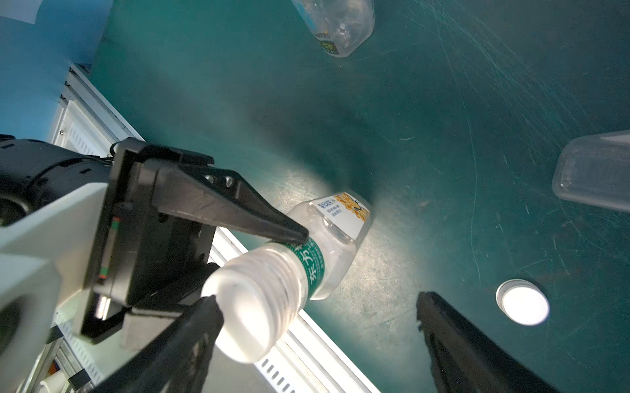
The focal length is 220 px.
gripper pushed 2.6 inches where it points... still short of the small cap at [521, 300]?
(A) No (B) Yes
B
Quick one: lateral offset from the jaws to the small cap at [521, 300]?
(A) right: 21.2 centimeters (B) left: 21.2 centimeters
A
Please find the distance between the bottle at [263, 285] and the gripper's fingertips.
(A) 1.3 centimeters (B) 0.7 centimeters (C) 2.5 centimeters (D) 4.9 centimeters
C
